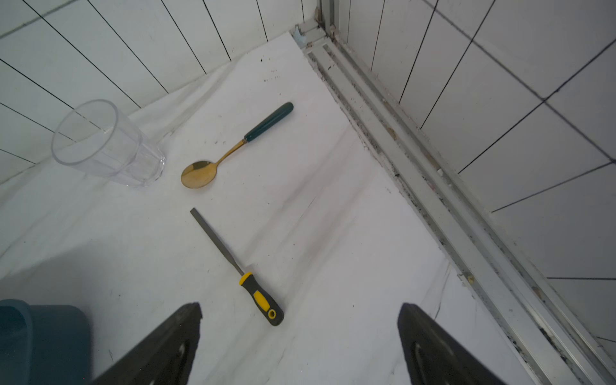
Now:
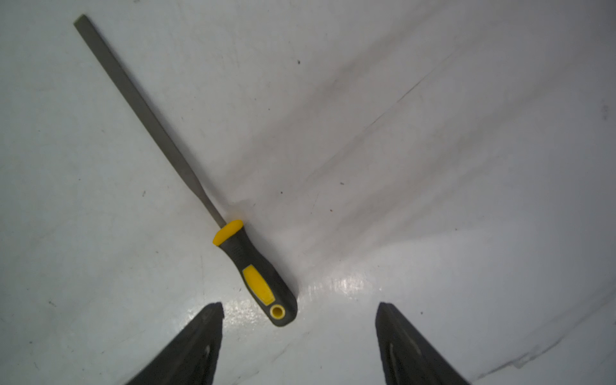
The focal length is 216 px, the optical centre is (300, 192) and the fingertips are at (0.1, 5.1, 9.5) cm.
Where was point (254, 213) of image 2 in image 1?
[257, 268]
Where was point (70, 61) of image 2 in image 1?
[186, 224]
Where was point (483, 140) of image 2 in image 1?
[346, 212]
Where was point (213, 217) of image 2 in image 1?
[239, 273]
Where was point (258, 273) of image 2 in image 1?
[261, 294]
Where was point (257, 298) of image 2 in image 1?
[261, 308]
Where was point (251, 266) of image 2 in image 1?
[257, 291]
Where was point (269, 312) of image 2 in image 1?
[267, 315]
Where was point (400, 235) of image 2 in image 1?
[327, 263]
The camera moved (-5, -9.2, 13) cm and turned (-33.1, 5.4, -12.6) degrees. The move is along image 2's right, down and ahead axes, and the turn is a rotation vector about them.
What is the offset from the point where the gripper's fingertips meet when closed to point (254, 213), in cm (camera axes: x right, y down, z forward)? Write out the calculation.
In image 1: (257, 268)
Lens distortion: small, but non-square pixels can throw off triangulation
Estimated depth ≈ 11.9 cm
Right of the camera = (x - centre x) * depth / focal length = (254 - 300) * 11.9 / 216 = -2.5 cm
Down from the camera = (y - centre y) * depth / focal length = (213 - 192) * 11.9 / 216 = 1.2 cm
From the fingertips = (right, down, depth) - fingertips = (-2.5, 1.2, 11.9) - (0.1, 5.1, 9.5) = (-2.6, -3.9, 2.4) cm
Between the fingers? no
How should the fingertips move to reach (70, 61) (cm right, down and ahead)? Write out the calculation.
In image 1: (186, 224)
Lens distortion: small
Without the rotation = (186, 224) rotated by (33.1, -5.4, 12.6) degrees = (151, 56)
Disparity in x = 151 - 70 = 81 px
Pixels from centre = 151 - 300 = -149 px
Depth = (focal length * move right - pixels from centre * move ahead) / disparity = (216 * (-5) - (-149) * 13) / 81 = (-1080 - (-1937)) / 81 = 857 / 81 = 10.6 cm
Right of the camera ≈ -11.4 cm
Down from the camera ≈ -6.0 cm
From the fingertips = (right, down, depth) - fingertips = (-11.4, -6.0, 10.6) - (0.1, 5.1, 9.5) = (-11.5, -11.1, 1.1) cm
Between the fingers? no
